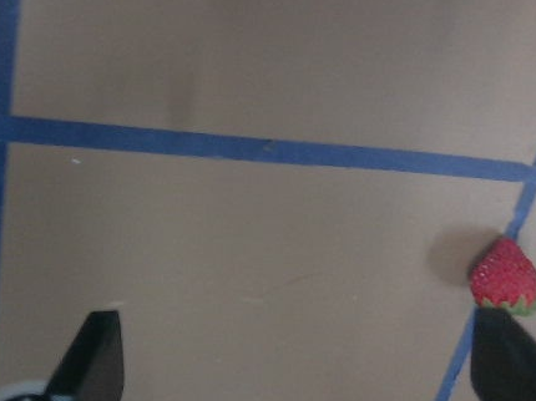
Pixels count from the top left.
Measured at the fingertips, my distance to the strawberry is 15.3 cm.
